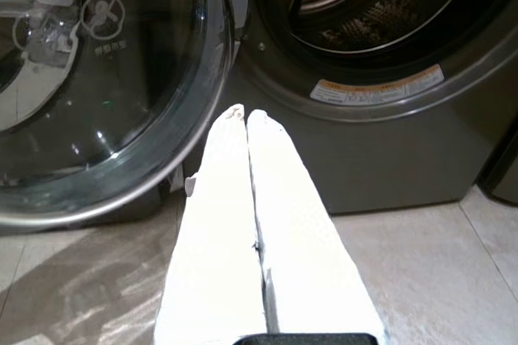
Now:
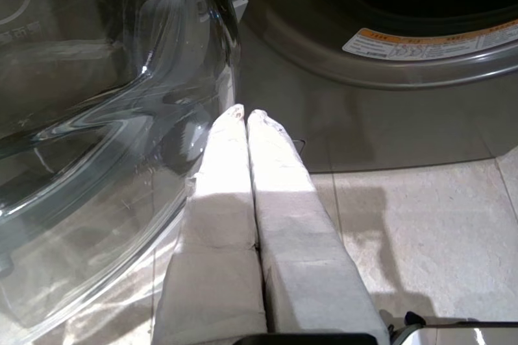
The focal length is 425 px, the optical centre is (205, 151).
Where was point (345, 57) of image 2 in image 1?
[314, 102]
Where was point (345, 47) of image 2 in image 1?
[312, 95]
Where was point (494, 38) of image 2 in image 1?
[415, 86]
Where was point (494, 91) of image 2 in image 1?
[428, 127]
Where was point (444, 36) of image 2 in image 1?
[379, 85]
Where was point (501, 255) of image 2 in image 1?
[476, 276]
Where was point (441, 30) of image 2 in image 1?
[375, 80]
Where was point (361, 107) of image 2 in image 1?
[331, 142]
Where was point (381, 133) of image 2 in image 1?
[353, 170]
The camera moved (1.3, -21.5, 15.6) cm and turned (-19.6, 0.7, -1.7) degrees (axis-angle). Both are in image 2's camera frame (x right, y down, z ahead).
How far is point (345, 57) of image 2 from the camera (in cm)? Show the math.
Same point in image 1: (314, 102)
Lens distortion: small
Without the rotation = (314, 102) rotated by (19.6, -0.7, 1.7) degrees = (323, -54)
Parallax in y = -54 - 57 = -111 px
Pixels from centre = -54 - 151 = -205 px
Depth = (focal length · move down - pixels from centre · move ahead) / parallax = (425 · (-21.5) - (-205) · 15.6) / (-111) = (-9137.5 - (-3198)) / (-111) = -5939.5 / (-111) = 53.5 cm
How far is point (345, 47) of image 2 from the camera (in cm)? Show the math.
Same point in image 1: (312, 95)
Lens distortion: small
Without the rotation = (312, 95) rotated by (19.6, -0.7, 1.7) degrees = (322, -62)
Parallax in y = -62 - 47 = -109 px
Pixels from centre = -62 - 151 = -213 px
Depth = (focal length · move down - pixels from centre · move ahead) / parallax = (425 · (-21.5) - (-213) · 15.6) / (-109) = (-9137.5 - (-3322.8)) / (-109) = -5814.7 / (-109) = 53.3 cm
